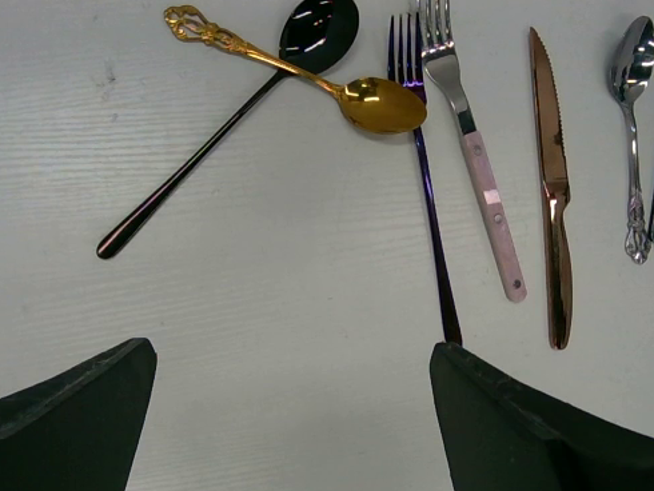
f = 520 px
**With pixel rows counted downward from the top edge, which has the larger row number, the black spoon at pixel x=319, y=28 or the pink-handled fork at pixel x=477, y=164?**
The pink-handled fork.

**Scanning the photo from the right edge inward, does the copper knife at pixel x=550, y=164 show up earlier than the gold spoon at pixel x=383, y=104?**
Yes.

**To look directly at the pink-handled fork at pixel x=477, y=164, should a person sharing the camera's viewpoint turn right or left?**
Right.

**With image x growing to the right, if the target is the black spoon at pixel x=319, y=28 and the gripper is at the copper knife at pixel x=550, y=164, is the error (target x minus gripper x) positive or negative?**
Negative.

